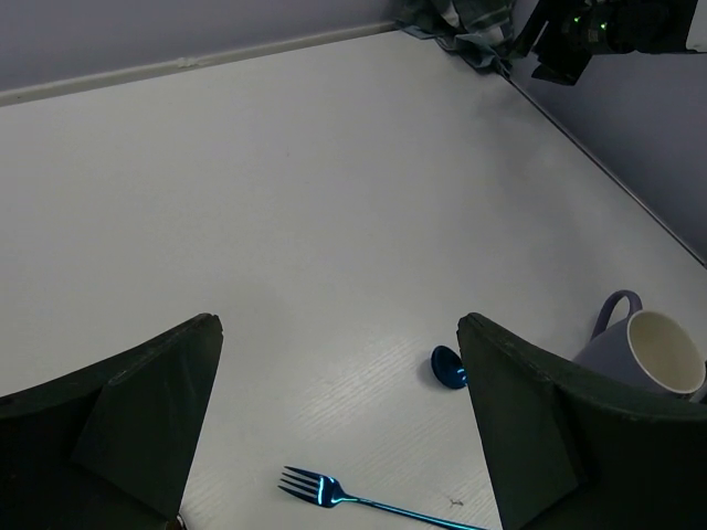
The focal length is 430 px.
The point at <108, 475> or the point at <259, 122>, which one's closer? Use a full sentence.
Weighing the point at <259, 122> against the point at <108, 475> for camera distance, the nearer is the point at <108, 475>.
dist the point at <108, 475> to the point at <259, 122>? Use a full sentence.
The 3D distance between the point at <108, 475> and the point at <259, 122> comes to 55.6 cm.
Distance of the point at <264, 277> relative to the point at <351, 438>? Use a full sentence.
The point at <351, 438> and the point at <264, 277> sit about 18.5 cm from each other.
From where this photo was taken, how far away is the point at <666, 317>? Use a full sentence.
The z-distance from the camera to the point at <666, 317> is 41.8 cm.
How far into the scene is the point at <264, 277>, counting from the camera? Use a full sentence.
The z-distance from the camera to the point at <264, 277> is 46.0 cm.
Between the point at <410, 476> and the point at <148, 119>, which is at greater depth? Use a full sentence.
As for the point at <410, 476> and the point at <148, 119>, the farther away is the point at <148, 119>.
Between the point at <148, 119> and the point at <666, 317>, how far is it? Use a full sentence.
The 3D distance between the point at <666, 317> and the point at <148, 119> comes to 62.7 cm.
